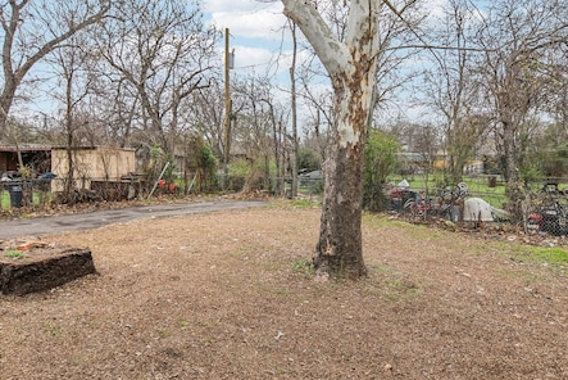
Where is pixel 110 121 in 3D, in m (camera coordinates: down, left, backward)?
(-2.75, 6.80, -15.19)

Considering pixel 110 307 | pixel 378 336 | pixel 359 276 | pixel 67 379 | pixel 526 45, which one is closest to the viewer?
pixel 67 379

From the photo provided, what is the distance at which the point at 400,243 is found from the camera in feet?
19.5

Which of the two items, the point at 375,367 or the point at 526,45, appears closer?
the point at 375,367

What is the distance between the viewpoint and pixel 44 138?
481 inches

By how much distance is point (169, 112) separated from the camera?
15.9 meters

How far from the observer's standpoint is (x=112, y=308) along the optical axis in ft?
10.4

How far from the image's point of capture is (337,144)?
377 centimetres

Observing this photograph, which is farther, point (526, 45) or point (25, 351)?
point (526, 45)

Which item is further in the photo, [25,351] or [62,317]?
[62,317]

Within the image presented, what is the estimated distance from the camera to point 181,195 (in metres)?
12.8

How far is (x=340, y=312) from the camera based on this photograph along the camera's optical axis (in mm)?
3114

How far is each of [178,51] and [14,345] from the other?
45.7 ft

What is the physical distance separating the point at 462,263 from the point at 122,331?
4.04 meters

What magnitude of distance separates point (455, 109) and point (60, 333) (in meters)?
9.95

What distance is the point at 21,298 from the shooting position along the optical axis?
336cm

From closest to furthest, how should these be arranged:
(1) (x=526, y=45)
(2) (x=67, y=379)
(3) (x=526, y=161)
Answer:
(2) (x=67, y=379)
(1) (x=526, y=45)
(3) (x=526, y=161)

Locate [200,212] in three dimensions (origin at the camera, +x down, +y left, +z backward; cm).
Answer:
(55, 207, -964)

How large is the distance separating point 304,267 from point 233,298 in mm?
1094

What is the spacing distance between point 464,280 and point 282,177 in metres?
9.86

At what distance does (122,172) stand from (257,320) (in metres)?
10.9

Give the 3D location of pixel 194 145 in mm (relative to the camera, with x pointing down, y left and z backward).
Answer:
(-1597, 3143, -13453)

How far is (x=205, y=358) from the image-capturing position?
2387 millimetres
